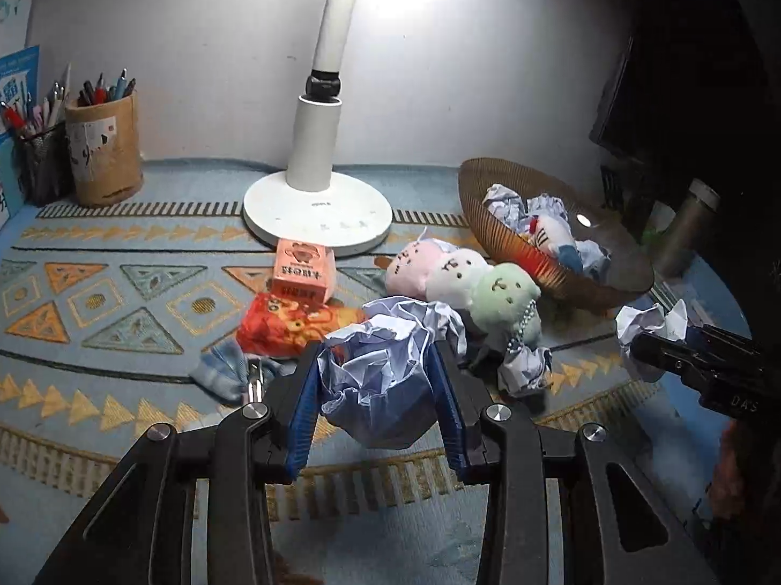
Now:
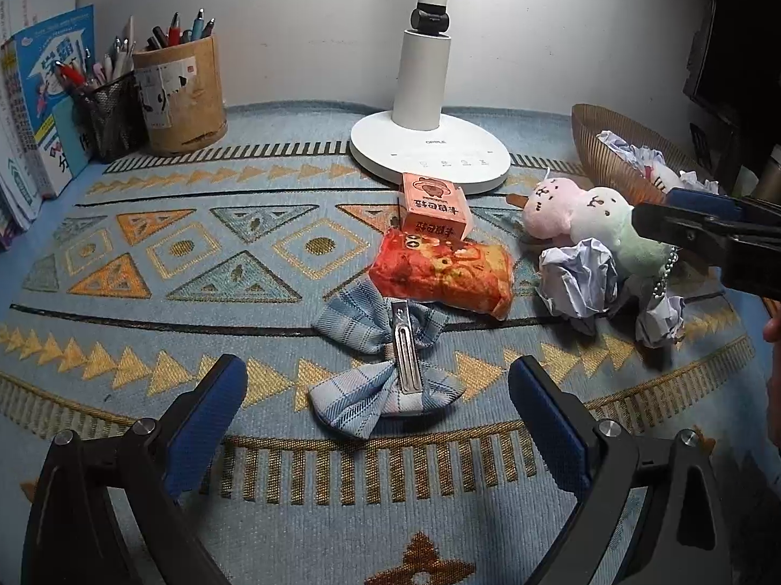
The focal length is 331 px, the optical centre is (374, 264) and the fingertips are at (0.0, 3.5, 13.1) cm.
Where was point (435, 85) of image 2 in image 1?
[325, 150]
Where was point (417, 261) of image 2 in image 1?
[274, 324]
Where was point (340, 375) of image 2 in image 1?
[207, 417]
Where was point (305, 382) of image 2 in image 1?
[182, 420]
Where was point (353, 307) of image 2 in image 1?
[221, 361]
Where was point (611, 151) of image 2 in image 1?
[487, 209]
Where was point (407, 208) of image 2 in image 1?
[275, 274]
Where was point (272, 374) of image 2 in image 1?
[158, 412]
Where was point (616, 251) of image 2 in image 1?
[469, 311]
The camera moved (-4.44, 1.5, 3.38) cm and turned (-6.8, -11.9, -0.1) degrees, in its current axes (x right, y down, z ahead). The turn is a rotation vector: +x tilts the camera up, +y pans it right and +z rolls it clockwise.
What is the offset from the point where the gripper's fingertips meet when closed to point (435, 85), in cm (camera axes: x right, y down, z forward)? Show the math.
Same point in image 1: (325, 150)
Lens distortion: too large to triangulate
Estimated depth ≈ 28.6 cm
Right of the camera ≈ 5.9 cm
Down from the camera ≈ -17.5 cm
From the fingertips = (right, down, depth) − fingertips = (5.9, -17.5, 28.6) − (0.0, 3.5, 13.1) = (5.9, -21.0, 15.5) cm
Would the fingertips close on that exact spot? no
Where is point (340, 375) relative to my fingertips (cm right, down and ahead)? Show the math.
Same point in image 1: (207, 417)
Lens distortion: too large to triangulate
Estimated depth ≈ 14.7 cm
Right of the camera ≈ -1.6 cm
Down from the camera ≈ 5.2 cm
From the fingertips = (right, down, depth) − fingertips = (-1.6, 5.2, 14.7) − (0.0, 3.5, 13.1) = (-1.6, 1.7, 1.6) cm
Would the fingertips close on that exact spot? no
